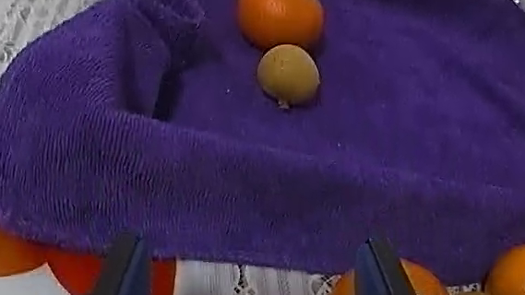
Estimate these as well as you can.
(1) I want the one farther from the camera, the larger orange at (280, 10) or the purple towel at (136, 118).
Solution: larger orange
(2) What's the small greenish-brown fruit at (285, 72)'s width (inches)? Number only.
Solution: 1.0
